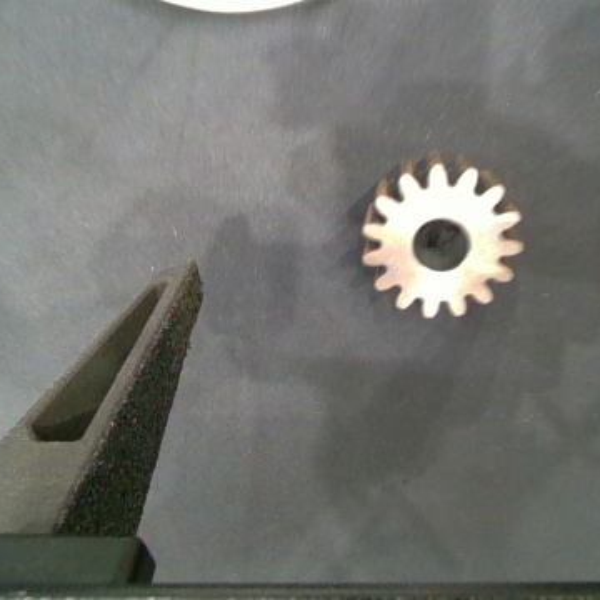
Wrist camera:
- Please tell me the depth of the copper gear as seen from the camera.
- About 14.3 cm.
